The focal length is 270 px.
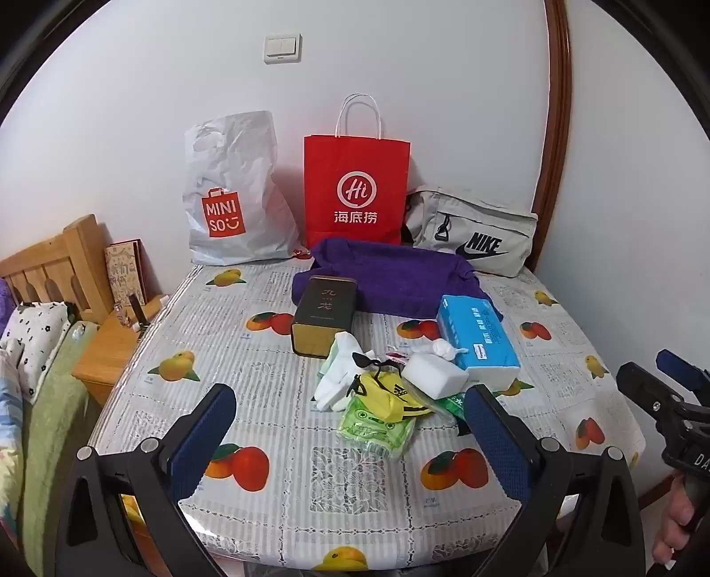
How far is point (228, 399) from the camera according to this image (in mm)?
95

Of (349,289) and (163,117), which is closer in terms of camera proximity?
(349,289)

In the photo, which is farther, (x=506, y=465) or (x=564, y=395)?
(x=564, y=395)

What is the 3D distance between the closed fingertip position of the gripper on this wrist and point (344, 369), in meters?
0.190

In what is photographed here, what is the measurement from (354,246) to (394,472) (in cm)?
48.4

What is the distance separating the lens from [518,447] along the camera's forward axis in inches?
2.54

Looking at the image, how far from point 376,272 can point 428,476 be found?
415 millimetres

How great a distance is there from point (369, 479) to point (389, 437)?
51mm

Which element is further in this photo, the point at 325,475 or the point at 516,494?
the point at 325,475

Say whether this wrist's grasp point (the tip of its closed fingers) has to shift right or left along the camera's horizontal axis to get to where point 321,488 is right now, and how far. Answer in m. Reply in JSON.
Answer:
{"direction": "left", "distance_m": 0.029}

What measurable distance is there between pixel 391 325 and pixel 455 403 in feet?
0.614

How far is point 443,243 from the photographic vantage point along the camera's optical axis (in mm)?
599

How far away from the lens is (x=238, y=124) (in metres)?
0.371

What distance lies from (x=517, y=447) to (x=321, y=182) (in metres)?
0.581

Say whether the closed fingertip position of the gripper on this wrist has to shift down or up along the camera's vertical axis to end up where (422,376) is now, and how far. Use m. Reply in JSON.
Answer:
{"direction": "down", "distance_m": 0.035}

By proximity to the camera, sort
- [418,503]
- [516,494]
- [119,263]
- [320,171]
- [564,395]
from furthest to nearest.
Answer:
[119,263] > [320,171] > [564,395] > [418,503] > [516,494]

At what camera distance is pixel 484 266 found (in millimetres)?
613

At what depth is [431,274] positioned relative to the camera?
0.580 metres

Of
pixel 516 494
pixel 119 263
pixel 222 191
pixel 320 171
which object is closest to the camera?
pixel 516 494

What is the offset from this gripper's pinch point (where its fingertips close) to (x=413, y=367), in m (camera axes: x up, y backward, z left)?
(-0.027, -0.147, -0.067)

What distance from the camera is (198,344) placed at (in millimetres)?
378

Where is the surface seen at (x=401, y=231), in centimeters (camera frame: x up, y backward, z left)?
(18.4, -63.2, -12.3)

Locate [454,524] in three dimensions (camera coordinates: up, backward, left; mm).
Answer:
(-221, -199, -106)

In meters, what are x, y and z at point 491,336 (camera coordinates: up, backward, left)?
(-0.040, -0.348, -0.198)

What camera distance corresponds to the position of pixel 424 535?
0.192 m

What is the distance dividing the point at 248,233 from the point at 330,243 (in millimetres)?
187

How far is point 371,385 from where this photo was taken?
0.270 meters
